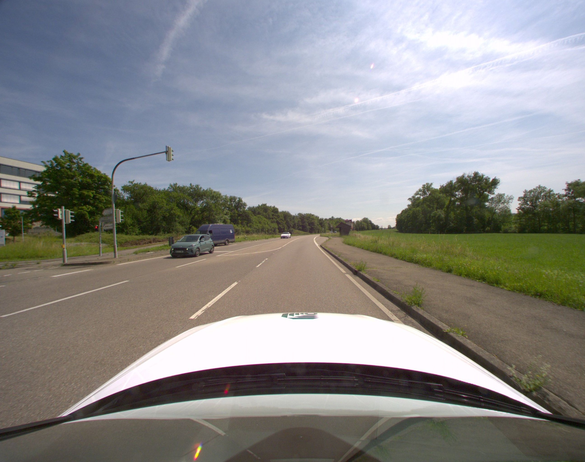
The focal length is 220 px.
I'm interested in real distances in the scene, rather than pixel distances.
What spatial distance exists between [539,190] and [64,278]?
117 m

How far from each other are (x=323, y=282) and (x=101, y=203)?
137ft

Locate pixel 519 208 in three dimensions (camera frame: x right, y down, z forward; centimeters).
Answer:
(8004, -751, 7855)

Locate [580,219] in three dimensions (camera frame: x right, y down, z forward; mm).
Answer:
(80944, -2958, 62389)

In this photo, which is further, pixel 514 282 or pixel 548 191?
pixel 548 191

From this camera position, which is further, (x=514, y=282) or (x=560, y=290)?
(x=514, y=282)

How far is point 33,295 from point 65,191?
127 feet

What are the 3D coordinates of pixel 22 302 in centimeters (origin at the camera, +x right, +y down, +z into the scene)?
(-644, 168, 514)

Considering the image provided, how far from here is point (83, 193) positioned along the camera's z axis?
3027 centimetres

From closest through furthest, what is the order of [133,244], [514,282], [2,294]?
[514,282] < [2,294] < [133,244]

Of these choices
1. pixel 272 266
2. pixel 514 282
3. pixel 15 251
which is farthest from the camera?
pixel 15 251

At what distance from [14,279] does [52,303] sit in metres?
6.28

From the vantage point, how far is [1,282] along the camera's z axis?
7.68 metres

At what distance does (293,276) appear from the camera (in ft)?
24.5

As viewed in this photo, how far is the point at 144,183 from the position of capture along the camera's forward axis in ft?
126

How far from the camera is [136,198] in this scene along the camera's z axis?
37799mm

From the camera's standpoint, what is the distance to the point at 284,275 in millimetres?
7698

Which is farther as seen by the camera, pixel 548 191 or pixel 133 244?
pixel 548 191

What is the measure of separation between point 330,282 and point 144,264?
1000 cm

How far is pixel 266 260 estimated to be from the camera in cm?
1173

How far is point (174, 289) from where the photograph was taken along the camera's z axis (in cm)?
602

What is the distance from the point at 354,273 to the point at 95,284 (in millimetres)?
8407

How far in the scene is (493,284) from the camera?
500 centimetres
